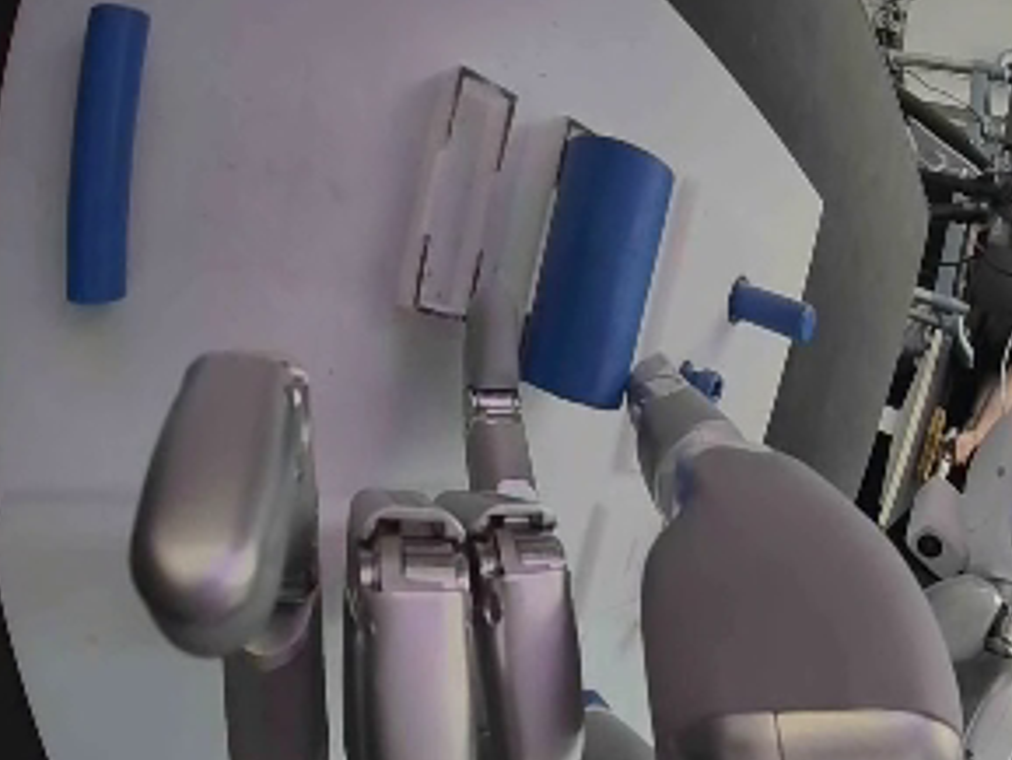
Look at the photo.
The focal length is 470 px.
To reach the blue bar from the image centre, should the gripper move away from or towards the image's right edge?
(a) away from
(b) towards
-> b
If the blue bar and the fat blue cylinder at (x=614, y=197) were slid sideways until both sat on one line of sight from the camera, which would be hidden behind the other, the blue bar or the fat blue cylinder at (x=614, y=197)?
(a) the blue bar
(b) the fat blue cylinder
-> a
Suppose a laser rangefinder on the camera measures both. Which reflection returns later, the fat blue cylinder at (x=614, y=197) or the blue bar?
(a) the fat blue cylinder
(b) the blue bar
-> b
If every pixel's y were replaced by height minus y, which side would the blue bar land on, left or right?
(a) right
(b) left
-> a
